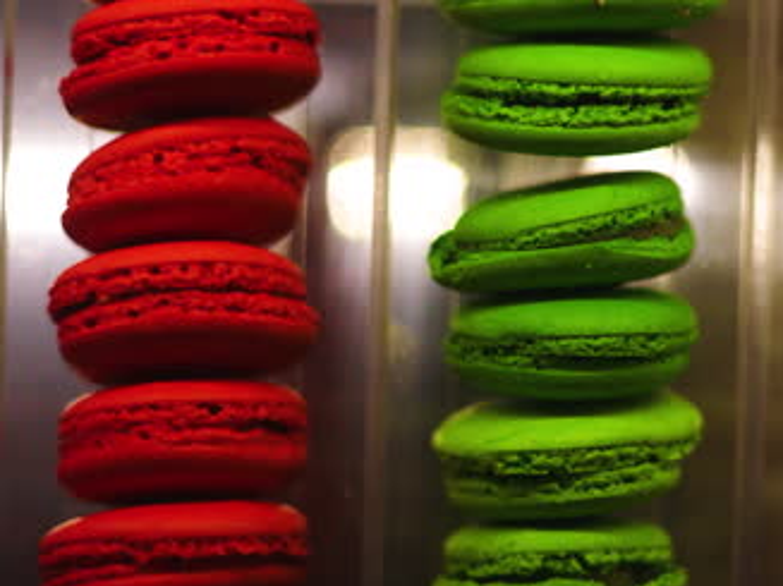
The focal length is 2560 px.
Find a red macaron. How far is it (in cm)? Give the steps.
Pixel: (183, 312)
Endpoints: (53, 316), (312, 312)
Apparent span = √((312 − 53)² + (316 − 312)²) = 259 px
Real span ≈ 4.4 cm
Distance = focal length × real span / apparent span = 2560 × 4.4 / 259 = 43.5 cm
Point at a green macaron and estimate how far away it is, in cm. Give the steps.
Pixel: (578, 96)
Endpoints: (444, 101), (707, 89)
Apparent span = √((707 − 444)² + (101 − 89)²) = 263 px
Real span ≈ 4.5 cm
Distance = focal length × real span / apparent span = 2560 × 4.5 / 263 = 43.8 cm
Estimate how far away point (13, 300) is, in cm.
48.6
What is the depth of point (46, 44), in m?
0.488
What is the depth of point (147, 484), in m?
0.434
